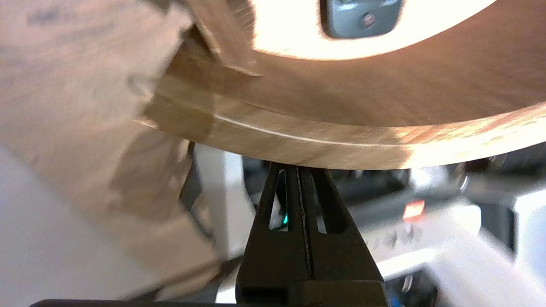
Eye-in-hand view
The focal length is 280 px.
Between the spot at <178, 240> and the spot at <213, 168>, what's closest to the camera?
Options: the spot at <213, 168> | the spot at <178, 240>
=> the spot at <213, 168>
Determine whether the spot at <103, 259> or the spot at <18, 107> is closer to the camera.
Options: the spot at <18, 107> | the spot at <103, 259>
=> the spot at <18, 107>
what is distance of the spot at <196, 289> to the camera
Options: 66.7 cm | 32.9 cm | 16.2 cm | 8.0 cm
=> 32.9 cm
